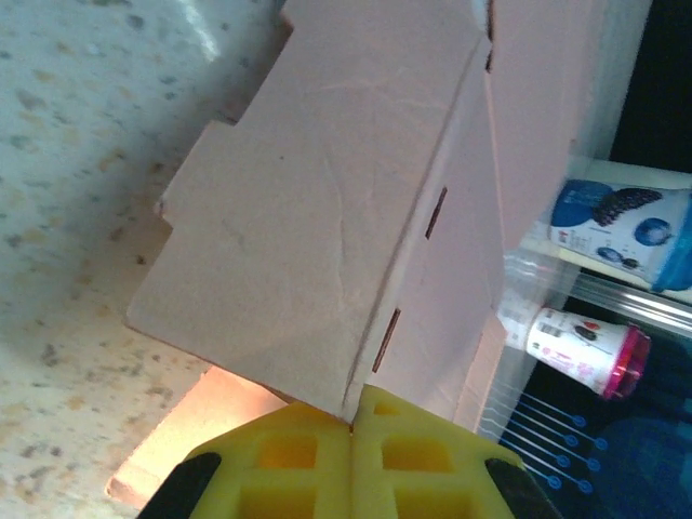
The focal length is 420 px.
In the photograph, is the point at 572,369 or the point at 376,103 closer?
the point at 376,103

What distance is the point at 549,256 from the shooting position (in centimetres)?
44.5

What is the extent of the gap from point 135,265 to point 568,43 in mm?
271

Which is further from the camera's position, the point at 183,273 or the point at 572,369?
the point at 572,369

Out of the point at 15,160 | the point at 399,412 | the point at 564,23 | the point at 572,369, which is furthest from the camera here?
the point at 572,369

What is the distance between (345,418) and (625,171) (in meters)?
0.492

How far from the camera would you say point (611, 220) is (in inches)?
13.50

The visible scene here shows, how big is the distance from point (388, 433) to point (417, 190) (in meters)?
0.047

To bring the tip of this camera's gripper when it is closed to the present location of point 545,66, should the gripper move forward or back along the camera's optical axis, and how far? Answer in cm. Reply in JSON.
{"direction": "forward", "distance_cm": 13.1}

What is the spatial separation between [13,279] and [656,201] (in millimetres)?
407

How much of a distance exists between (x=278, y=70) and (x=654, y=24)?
1.897ft

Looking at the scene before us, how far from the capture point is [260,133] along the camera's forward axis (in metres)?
0.079

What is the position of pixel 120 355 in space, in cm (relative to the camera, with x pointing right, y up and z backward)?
(-4.3, -1.8, -8.0)

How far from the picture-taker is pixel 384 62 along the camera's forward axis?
8.8 cm

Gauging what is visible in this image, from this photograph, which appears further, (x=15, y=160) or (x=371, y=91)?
(x=371, y=91)

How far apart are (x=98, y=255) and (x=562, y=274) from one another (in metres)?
0.614

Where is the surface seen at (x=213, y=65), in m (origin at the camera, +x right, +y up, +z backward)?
(-0.024, 0.035, -0.076)

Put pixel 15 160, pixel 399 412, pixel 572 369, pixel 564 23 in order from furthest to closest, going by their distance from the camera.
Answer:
1. pixel 572 369
2. pixel 564 23
3. pixel 399 412
4. pixel 15 160

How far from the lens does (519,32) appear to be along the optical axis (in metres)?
0.180

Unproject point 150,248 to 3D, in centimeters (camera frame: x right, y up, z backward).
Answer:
(-3.6, 0.2, -7.8)

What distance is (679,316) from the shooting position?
72.5 cm

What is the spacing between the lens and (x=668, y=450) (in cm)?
63.7

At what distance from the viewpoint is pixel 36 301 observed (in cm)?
6.5

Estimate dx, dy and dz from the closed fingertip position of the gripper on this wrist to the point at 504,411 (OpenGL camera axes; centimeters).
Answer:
(21.3, -17.2, -47.4)

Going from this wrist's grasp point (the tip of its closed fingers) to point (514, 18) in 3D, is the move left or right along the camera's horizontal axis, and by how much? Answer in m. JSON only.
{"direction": "right", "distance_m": 0.068}

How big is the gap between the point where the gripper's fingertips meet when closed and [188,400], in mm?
38

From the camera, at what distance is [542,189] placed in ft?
1.028
